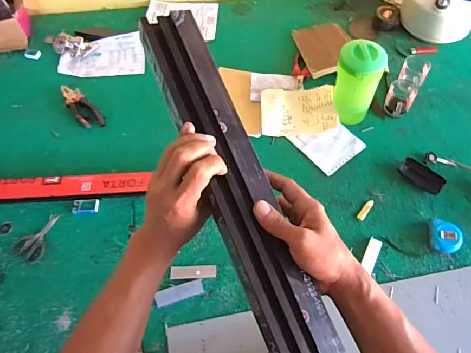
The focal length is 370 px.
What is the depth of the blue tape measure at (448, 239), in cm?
82.3
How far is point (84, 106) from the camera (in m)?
0.97
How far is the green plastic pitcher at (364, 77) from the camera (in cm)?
91.2
